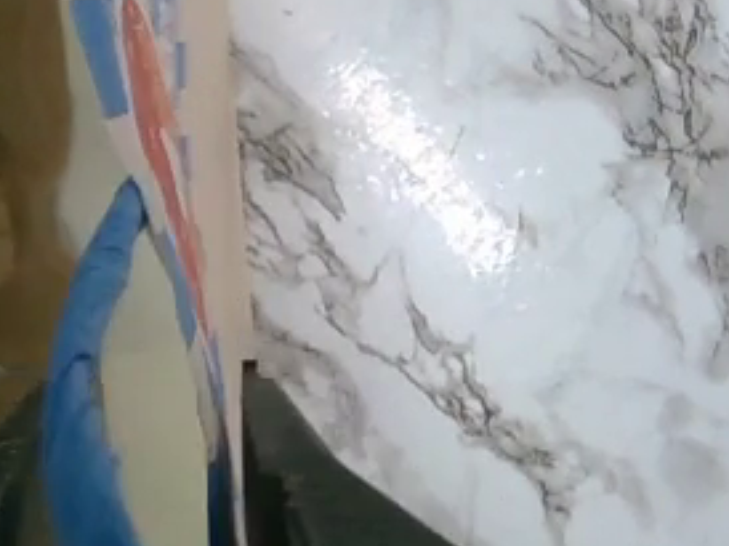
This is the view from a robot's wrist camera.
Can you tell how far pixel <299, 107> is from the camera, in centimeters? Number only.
37.5

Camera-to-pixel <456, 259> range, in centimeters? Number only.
39.2

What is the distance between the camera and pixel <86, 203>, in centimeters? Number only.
37.1

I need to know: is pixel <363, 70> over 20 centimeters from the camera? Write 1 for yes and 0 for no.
1

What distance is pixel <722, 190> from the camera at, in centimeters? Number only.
39.9

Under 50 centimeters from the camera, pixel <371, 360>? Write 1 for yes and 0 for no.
1

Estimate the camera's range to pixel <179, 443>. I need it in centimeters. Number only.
39.0

